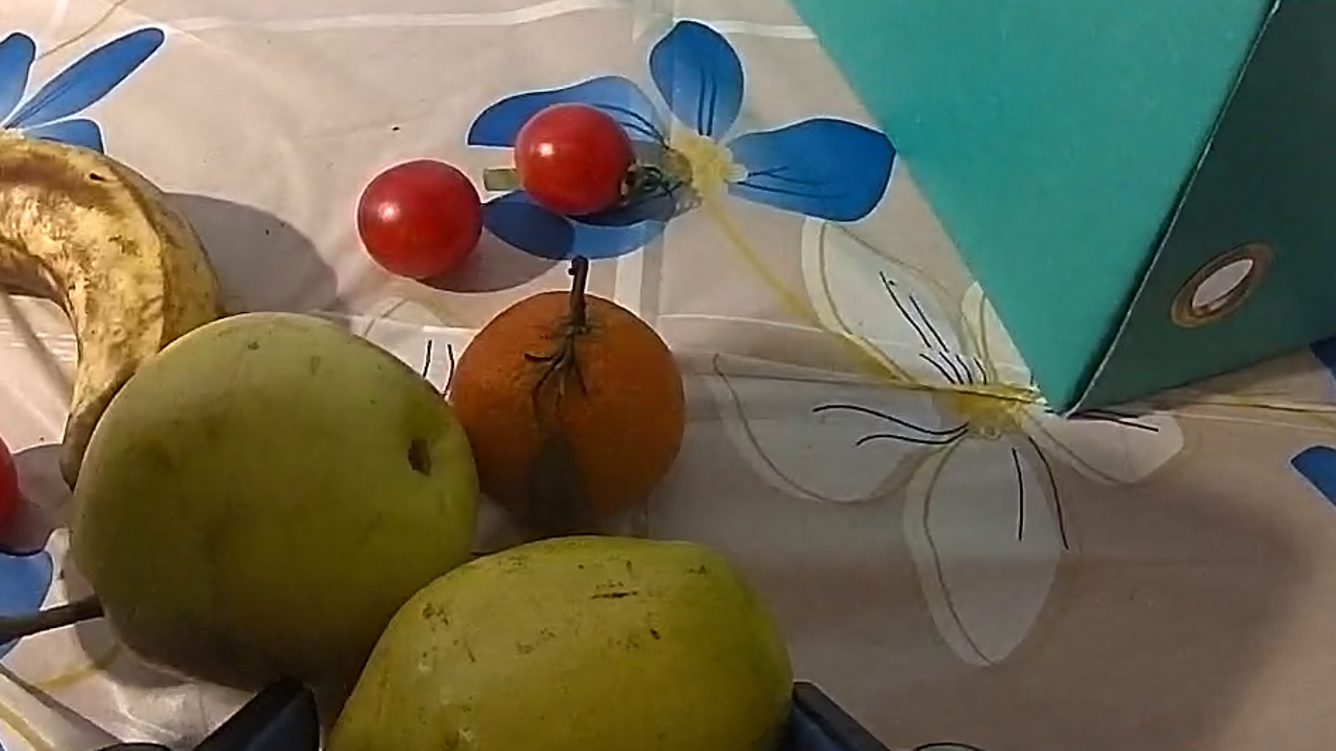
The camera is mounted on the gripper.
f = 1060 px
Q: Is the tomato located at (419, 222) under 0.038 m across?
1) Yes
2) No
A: 1
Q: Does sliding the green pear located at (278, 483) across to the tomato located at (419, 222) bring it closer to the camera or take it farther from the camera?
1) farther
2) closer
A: 1
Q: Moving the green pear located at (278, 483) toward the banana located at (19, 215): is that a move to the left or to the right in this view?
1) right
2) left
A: 2
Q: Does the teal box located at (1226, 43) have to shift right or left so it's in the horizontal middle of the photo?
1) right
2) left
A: 2
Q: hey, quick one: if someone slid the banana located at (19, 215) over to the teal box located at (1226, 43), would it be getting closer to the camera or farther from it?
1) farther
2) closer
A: 2
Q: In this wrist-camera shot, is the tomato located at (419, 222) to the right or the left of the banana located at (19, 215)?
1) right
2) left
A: 1
